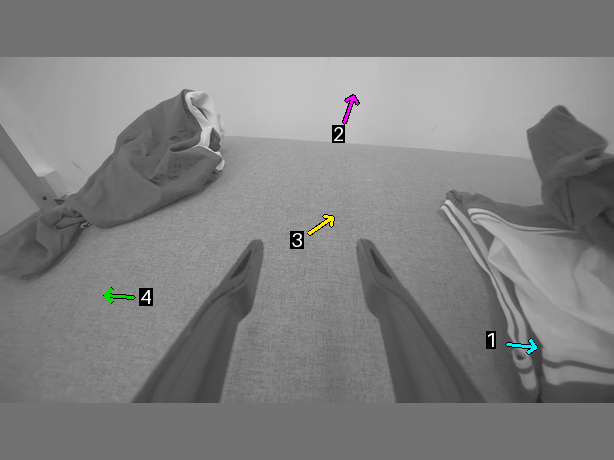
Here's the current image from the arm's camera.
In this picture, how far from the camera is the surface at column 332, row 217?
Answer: 23.7cm
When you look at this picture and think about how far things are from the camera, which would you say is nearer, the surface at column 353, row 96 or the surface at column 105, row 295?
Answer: The surface at column 105, row 295
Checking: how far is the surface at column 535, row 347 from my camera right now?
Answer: 13.5cm
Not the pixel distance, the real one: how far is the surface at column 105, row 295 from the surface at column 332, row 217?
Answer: 20.6cm
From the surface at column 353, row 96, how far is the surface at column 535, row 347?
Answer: 57.2cm
